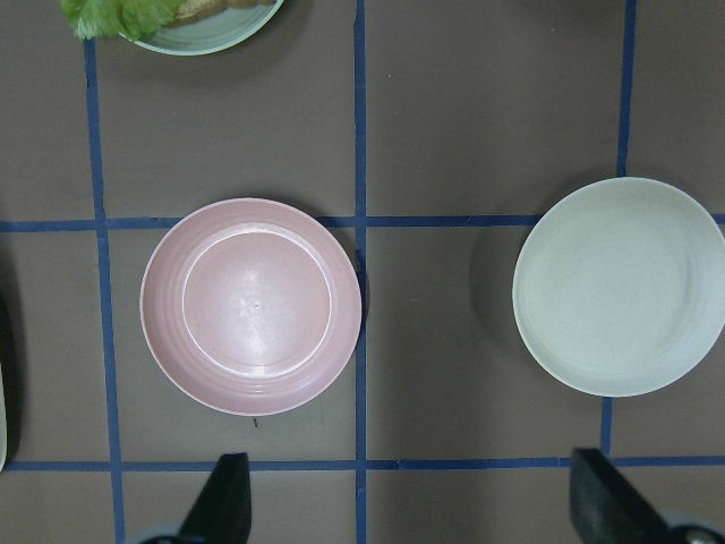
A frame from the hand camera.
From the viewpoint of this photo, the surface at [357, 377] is 51.4 centimeters away.
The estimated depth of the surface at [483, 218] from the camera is 49.5 centimeters.
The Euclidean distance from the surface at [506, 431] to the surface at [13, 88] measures 56.9 centimeters.
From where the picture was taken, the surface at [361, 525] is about 53.2 centimeters away.
